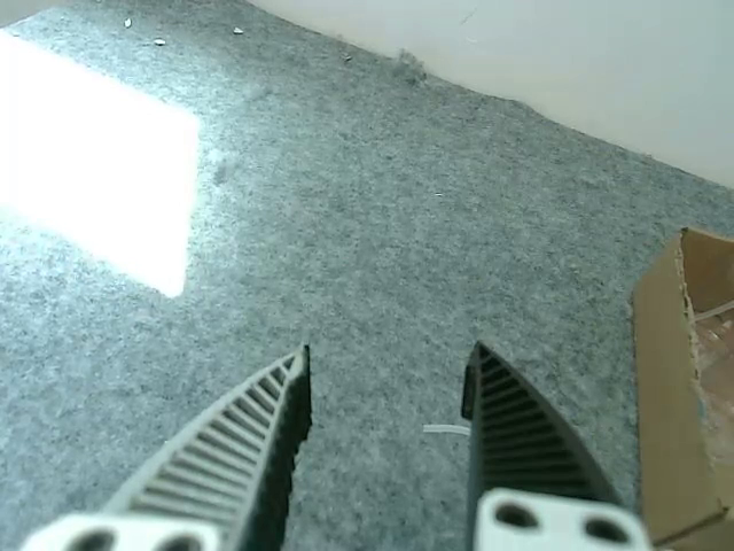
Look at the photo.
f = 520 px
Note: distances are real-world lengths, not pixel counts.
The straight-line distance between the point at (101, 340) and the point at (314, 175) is 7.5 inches.
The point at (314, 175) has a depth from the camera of 15.6 inches.
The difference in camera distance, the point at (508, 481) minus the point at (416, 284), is -10.2 inches.
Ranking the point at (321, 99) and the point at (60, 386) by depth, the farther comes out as the point at (321, 99).
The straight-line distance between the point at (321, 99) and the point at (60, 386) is 12.1 inches.
